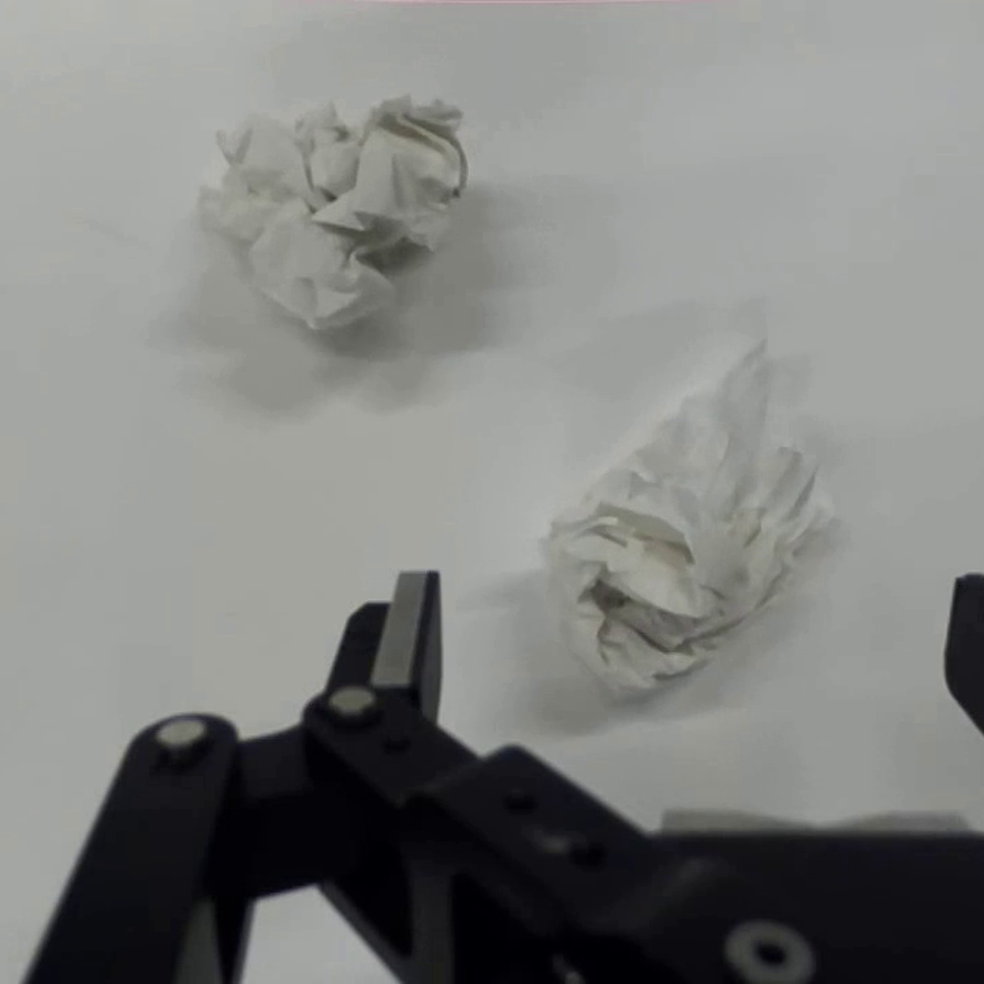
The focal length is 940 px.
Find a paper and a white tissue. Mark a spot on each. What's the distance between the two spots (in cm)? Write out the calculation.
Paper: at (330, 193), depth ≈ 16.6 cm
White tissue: at (675, 544), depth ≈ 17.7 cm
Difference in the image plane ≈ 8.9 cm
Depth difference = 17.7 - 16.6 = 1.1 cm
Distance = sqrt(difference in the image plane^2 + depth difference^2) = sqrt(8.9^2 + 1.1^2) = 9.0 cm
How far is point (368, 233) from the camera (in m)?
0.17
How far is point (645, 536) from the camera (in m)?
0.18
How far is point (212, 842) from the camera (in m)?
0.09
